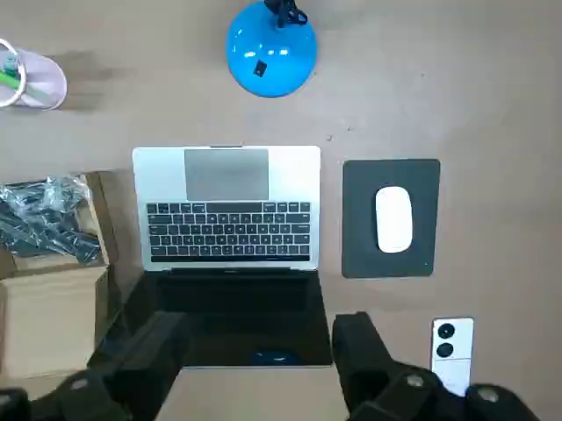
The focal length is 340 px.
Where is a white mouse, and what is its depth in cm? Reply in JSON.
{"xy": [392, 205], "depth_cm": 55.5}
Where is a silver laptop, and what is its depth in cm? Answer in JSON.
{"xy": [221, 206], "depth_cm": 57.0}
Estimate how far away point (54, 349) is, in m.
0.53
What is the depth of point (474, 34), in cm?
52.2
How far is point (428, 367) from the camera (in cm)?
64.4
